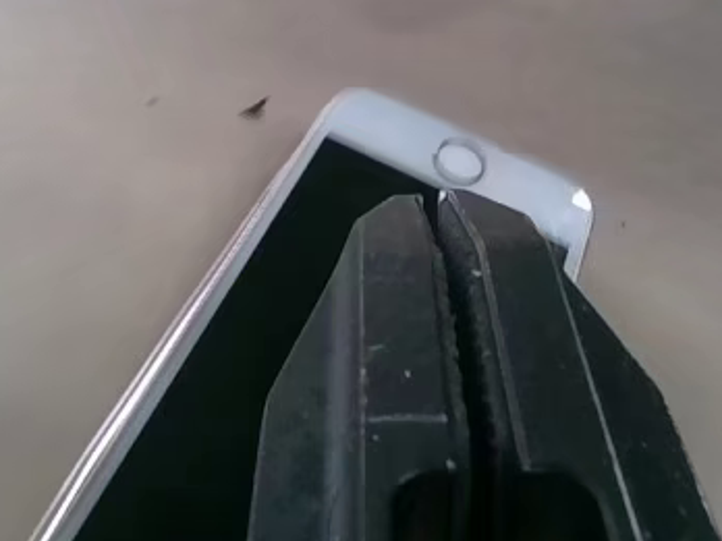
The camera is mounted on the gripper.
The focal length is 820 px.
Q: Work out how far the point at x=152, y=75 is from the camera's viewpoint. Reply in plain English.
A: From the lens, the point at x=152, y=75 is about 18.0 centimetres away.
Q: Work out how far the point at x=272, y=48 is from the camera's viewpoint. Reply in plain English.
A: From the lens, the point at x=272, y=48 is about 19.3 centimetres away.
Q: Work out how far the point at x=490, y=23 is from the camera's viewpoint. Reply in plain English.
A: From the lens, the point at x=490, y=23 is about 21.7 centimetres away.
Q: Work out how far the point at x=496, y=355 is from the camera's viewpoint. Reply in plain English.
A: From the lens, the point at x=496, y=355 is about 6.5 centimetres away.
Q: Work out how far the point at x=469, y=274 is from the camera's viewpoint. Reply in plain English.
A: From the lens, the point at x=469, y=274 is about 7.2 centimetres away.
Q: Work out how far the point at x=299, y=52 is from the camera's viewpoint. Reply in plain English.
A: From the lens, the point at x=299, y=52 is about 19.4 centimetres away.
